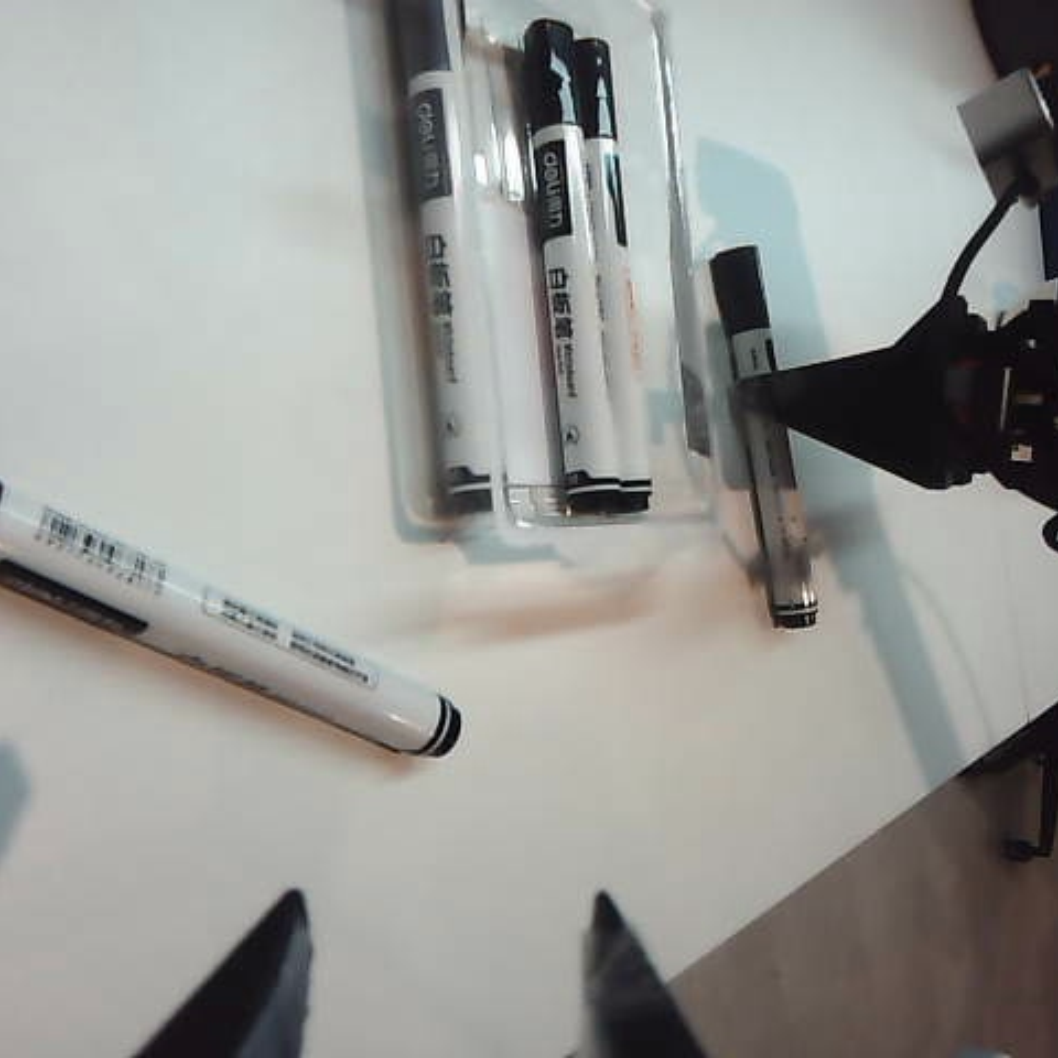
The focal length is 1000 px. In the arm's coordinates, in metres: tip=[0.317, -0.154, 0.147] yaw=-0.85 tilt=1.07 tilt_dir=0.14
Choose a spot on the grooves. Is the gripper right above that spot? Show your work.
Grooves: at (508, 331)
Going straight down, the gripper lands at: (5, 889)
Error right in the picture ~ 0.092 m
Error up in the picture ~ 0.138 m
Picture right, in the arm's axes = (cos(yaw), sin(yaw)) = (cos(-0.85), sin(-0.85)) = (0.660, -0.751)
Picture up, in the arm's axes = (-sin(yaw), cos(yaw)) = (0.751, 0.660)
Move = error right * picture right + error up * picture up = 0.092 * (0.660, -0.751) + 0.138 * (0.751, 0.660) = (0.164, 0.022) m
Target = tip + move = (0.317, -0.154) + (0.164, 0.022) = (0.481, -0.132) m
Distance to move = sqrt(0.164**2 + 0.022**2) = 0.165 m
Lined up (within 0.02 m)? 0.165 >= 0.02, so no
